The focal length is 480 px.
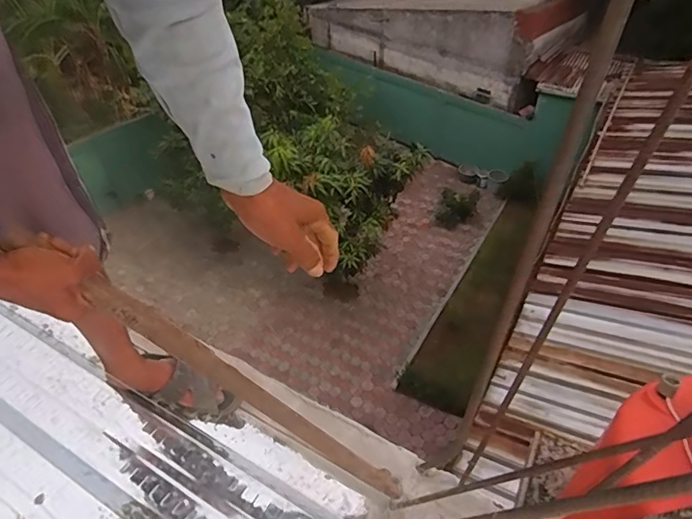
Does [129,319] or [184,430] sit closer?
[129,319]

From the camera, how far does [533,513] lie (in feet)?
1.525

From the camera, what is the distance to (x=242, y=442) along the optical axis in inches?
36.49

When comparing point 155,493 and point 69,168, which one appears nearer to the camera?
point 69,168

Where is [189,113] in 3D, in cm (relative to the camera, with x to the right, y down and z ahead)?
(-13.9, -12.9, 42.8)

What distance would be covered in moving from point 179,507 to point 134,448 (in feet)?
0.492

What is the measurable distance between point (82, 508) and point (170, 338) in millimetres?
488

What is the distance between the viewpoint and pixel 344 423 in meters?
0.943

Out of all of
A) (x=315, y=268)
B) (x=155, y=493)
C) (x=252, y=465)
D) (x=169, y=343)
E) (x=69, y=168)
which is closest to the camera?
(x=315, y=268)

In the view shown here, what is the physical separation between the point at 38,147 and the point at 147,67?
25.2 centimetres

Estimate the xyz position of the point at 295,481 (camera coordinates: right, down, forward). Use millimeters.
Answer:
(-93, 405, 870)

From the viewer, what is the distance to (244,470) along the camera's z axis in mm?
870

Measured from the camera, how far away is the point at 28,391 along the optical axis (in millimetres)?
955

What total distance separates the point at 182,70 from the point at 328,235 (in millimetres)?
216

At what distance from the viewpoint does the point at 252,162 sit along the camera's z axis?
1.475 ft

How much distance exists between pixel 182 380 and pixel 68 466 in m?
0.249

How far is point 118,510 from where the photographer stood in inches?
32.66

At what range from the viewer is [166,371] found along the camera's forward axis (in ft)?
3.081

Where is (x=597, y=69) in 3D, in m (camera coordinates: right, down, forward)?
(0.171, -0.129, 0.332)

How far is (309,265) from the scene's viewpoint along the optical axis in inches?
20.09

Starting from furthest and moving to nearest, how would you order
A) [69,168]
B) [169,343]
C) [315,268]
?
1. [69,168]
2. [169,343]
3. [315,268]

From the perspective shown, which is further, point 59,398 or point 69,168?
point 59,398

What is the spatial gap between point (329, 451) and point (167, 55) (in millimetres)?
566
